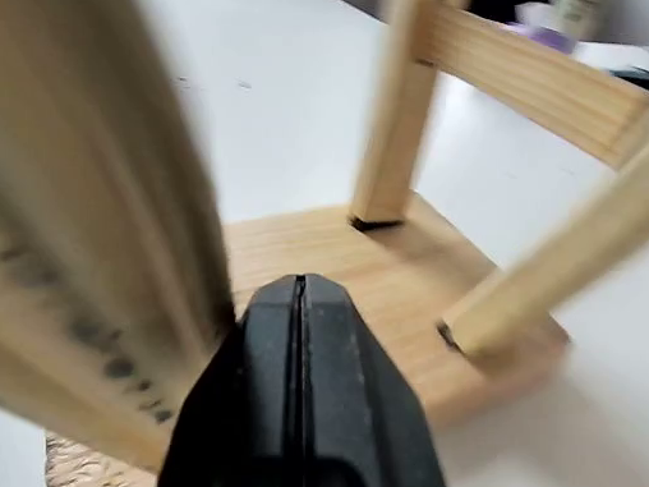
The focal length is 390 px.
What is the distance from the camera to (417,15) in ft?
0.588

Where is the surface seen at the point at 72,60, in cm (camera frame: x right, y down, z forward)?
(-3.5, -2.6, 5.5)

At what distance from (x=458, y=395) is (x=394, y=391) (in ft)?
0.408

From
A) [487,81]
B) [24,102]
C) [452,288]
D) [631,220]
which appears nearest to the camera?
[24,102]

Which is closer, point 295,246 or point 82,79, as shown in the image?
point 82,79

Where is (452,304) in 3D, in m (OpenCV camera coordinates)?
(0.067, 0.032, 0.203)

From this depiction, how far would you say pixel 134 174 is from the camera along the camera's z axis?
0.221 ft

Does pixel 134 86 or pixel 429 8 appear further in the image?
pixel 429 8

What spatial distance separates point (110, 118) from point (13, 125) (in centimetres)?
1.3

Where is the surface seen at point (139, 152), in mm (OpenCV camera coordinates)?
(-32, -16, 67)

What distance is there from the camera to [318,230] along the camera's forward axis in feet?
0.747

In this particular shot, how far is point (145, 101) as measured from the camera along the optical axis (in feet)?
0.214

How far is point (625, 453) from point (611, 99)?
16.4 centimetres

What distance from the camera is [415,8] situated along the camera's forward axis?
0.581 ft

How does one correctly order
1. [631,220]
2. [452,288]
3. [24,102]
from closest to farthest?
[24,102]
[631,220]
[452,288]

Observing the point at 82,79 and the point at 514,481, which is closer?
the point at 82,79

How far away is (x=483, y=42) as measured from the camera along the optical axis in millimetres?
162

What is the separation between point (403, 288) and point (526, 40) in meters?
0.118

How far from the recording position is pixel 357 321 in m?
0.074

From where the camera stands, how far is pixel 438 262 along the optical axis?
0.225 meters

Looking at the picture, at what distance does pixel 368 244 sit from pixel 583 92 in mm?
120

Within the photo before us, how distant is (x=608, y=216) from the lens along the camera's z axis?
124 millimetres

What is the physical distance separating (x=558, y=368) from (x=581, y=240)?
0.118 meters
